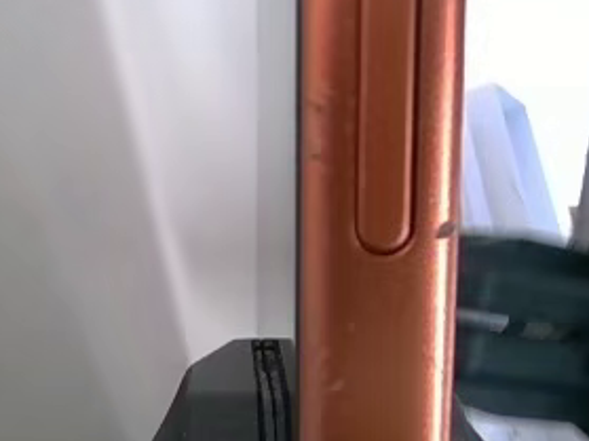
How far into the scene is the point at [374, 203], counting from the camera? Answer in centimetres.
Its depth is about 5.7 centimetres.

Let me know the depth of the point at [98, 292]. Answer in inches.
The point at [98, 292] sits about 5.3 inches away.

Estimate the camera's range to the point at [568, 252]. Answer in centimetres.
16.1 centimetres, roughly.

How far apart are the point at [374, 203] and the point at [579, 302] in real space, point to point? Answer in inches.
Best guess: 4.6 inches.

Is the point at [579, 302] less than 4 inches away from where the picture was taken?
No

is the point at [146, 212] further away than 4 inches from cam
Yes

